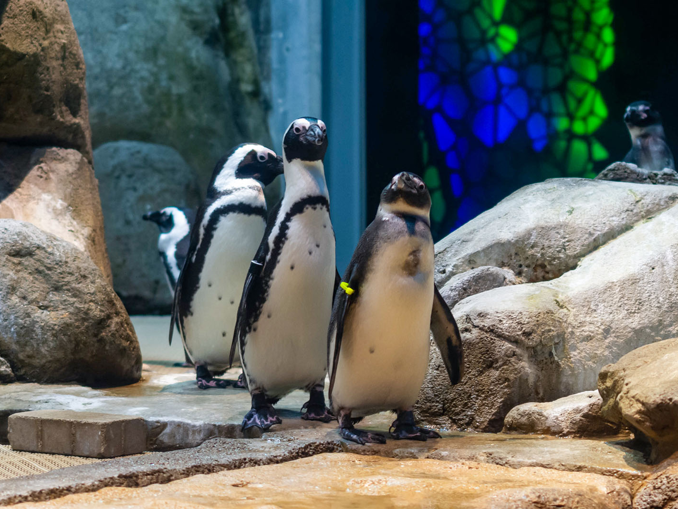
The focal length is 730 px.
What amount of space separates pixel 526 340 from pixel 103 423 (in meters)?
1.88

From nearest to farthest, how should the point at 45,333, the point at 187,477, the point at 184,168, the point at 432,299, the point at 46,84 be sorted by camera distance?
1. the point at 187,477
2. the point at 432,299
3. the point at 45,333
4. the point at 46,84
5. the point at 184,168

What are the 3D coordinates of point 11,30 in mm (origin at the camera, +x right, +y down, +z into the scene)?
(-2324, -1589, 5190)

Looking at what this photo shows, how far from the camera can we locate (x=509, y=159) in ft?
28.8

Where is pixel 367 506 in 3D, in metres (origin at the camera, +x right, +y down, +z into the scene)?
(0.08, 0.73, 2.12)

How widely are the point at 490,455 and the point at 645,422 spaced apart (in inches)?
21.5

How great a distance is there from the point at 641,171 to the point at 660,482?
3.31m

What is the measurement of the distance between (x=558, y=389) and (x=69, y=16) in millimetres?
4600

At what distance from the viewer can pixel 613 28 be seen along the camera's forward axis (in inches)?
335

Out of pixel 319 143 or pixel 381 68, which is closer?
pixel 319 143

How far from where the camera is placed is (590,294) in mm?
3582

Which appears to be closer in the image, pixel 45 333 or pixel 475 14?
pixel 45 333

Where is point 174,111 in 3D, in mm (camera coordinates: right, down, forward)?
(-2351, -2053, 10476)

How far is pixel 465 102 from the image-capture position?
29.2 ft

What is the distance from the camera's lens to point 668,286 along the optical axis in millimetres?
3534

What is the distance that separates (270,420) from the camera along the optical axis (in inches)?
129

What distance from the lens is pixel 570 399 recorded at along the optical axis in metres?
3.21

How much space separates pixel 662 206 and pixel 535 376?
145 cm

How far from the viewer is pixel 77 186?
18.9 ft

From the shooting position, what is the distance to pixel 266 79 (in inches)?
414

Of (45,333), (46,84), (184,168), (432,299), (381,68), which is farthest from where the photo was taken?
(184,168)

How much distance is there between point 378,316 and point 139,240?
7699mm

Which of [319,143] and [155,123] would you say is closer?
[319,143]
